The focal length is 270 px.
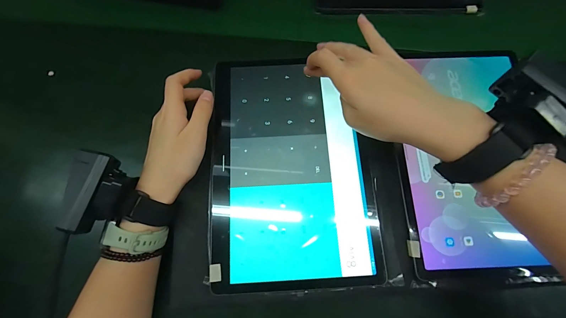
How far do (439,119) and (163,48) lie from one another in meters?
0.477

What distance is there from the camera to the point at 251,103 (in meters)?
0.307

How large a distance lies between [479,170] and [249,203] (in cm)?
19.6

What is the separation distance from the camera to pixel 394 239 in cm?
26.5

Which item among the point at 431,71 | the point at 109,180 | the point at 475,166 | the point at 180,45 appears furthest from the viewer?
the point at 180,45

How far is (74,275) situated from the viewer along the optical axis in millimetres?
237

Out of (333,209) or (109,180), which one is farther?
(333,209)

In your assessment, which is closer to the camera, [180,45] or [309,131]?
[309,131]

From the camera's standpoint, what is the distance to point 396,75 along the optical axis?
223 millimetres

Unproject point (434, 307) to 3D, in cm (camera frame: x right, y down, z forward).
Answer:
(16.5, 16.2, 29.1)

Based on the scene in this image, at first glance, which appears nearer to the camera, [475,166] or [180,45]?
[475,166]

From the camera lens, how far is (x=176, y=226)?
0.275 metres

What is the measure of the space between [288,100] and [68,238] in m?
0.245

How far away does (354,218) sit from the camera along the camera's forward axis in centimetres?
26.9

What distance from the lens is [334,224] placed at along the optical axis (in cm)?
26.8

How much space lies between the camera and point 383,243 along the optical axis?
26.3 cm

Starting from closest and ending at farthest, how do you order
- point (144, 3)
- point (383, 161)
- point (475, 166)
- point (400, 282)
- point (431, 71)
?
point (475, 166) < point (400, 282) < point (383, 161) < point (431, 71) < point (144, 3)

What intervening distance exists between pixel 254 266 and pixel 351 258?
9.3 cm

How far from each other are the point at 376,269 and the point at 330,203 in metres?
0.076

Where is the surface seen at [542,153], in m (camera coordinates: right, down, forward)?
(0.173, -0.003, 0.178)

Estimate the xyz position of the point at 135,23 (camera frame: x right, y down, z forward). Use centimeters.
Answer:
(-25.2, -23.3, 45.8)

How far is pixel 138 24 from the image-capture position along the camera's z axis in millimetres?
462

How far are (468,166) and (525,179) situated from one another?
0.105ft
